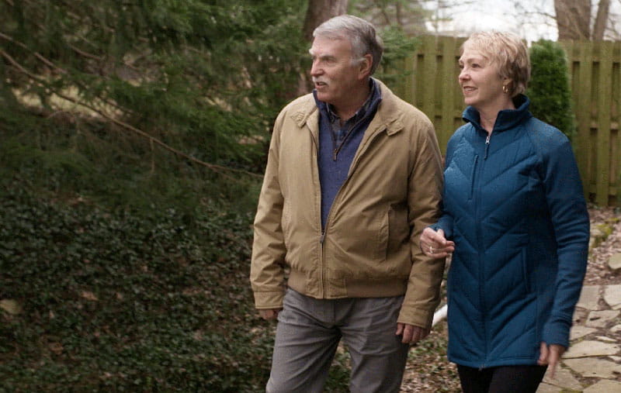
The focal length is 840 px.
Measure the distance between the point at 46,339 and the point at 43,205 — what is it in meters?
3.20

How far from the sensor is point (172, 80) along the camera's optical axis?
18.8 ft

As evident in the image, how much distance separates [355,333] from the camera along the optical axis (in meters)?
2.92

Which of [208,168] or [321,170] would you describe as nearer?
[321,170]

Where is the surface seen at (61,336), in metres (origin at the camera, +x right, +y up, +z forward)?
(-2.02, -1.13, 6.84)

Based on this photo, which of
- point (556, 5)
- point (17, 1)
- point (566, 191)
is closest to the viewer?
point (566, 191)

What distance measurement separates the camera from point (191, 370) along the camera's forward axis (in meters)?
5.95

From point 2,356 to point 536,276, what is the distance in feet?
15.9

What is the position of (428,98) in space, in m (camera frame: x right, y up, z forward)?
(1.62, 1.35, 11.53)

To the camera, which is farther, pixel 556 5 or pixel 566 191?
pixel 556 5

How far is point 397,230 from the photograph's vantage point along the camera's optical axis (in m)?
2.86

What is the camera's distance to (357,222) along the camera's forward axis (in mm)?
2814

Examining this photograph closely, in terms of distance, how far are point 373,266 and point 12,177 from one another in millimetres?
3016

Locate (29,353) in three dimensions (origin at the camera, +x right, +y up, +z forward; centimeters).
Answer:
(-215, -120, 646)

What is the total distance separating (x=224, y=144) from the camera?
20.2 feet

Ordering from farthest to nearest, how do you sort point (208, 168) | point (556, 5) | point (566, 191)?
1. point (556, 5)
2. point (208, 168)
3. point (566, 191)

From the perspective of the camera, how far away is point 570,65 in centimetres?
1081

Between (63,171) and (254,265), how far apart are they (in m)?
2.62

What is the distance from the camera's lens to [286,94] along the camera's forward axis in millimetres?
7461

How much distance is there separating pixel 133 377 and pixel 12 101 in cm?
210

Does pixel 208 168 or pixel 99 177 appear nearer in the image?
pixel 99 177

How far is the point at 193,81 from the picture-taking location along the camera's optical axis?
662cm

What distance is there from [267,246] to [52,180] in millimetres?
3122
